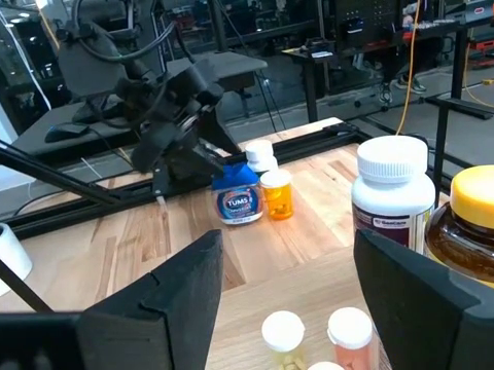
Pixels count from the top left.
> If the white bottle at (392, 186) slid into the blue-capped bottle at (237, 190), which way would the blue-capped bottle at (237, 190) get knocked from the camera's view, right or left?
left
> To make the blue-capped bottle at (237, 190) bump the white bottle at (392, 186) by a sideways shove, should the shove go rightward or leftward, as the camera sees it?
rightward
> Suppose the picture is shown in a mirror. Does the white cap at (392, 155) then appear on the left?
yes
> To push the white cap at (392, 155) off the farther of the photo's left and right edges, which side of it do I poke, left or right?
right
